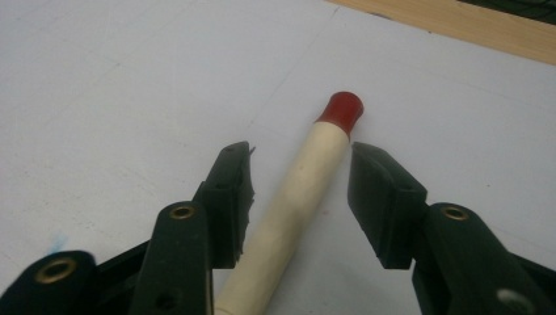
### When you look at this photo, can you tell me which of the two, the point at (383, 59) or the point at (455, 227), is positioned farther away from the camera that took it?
The point at (383, 59)

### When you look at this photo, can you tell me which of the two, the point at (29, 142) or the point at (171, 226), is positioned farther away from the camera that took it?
The point at (29, 142)

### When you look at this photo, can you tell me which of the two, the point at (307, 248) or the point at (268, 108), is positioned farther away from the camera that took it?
The point at (268, 108)

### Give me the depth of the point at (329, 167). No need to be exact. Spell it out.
Six inches

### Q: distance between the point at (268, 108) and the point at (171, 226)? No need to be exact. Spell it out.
Five inches

